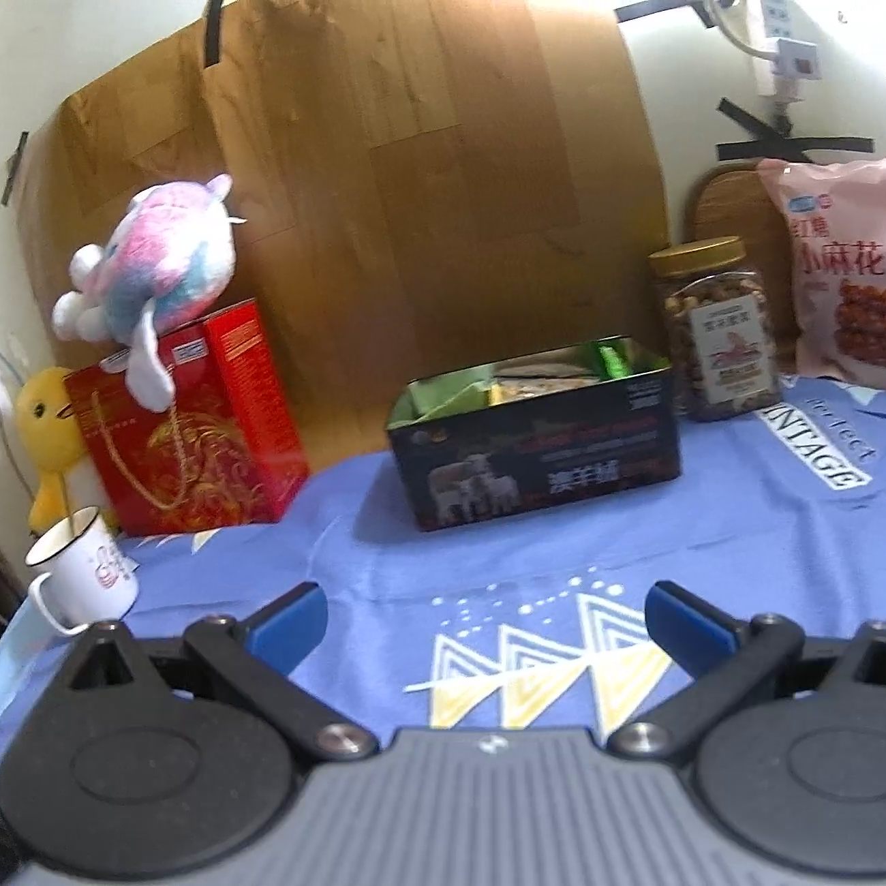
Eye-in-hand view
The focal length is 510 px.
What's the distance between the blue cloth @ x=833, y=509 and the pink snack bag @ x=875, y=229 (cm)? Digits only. 29.1
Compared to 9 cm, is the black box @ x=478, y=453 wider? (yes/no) Yes.
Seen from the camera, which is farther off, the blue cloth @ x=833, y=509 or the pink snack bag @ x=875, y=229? pink snack bag
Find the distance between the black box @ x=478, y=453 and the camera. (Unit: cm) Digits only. 35.6
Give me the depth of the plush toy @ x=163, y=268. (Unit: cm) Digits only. 32.3
